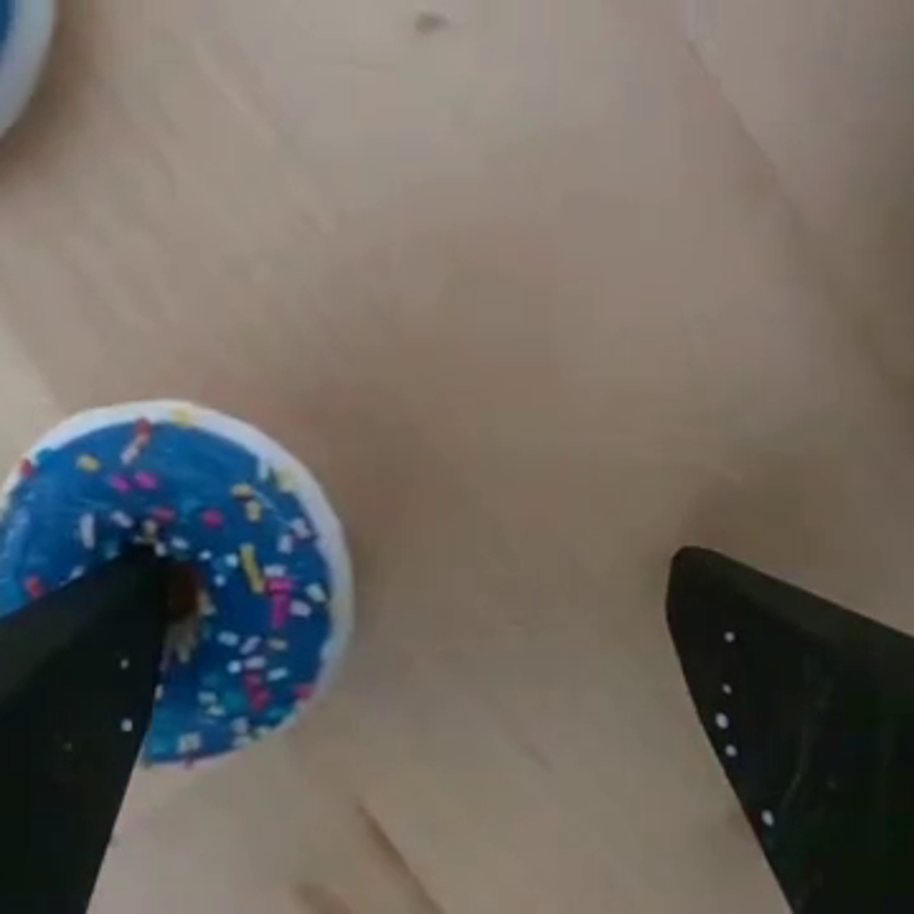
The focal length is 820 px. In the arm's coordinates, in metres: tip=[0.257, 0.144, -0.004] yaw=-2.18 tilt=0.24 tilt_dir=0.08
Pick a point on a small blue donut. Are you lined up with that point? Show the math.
Small blue donut: at (255, 597)
Going straight down, the gripper lands at: (432, 585)
Offset right in the image ~ -0.019 m
Offset up in the image ~ 0.003 m
Image right, in the arm's axes = (cos(yaw), sin(yaw)) = (cos(-2.18), sin(-2.18)) = (-0.572, -0.820)
Image up, in the arm's axes = (-sin(yaw), cos(yaw)) = (0.820, -0.572)
Move = offset right * image right + offset up * image up = -0.019 * (-0.572, -0.820) + 0.003 * (0.820, -0.572) = (0.013, 0.014) m
New position = tip + move = (0.257, 0.144) + (0.013, 0.014) = (0.270, 0.158) m
Distance to move = sqrt(0.013**2 + 0.014**2) = 0.019 m
Lined up (within 0.02 m)? 0.019 < 0.02, so yes
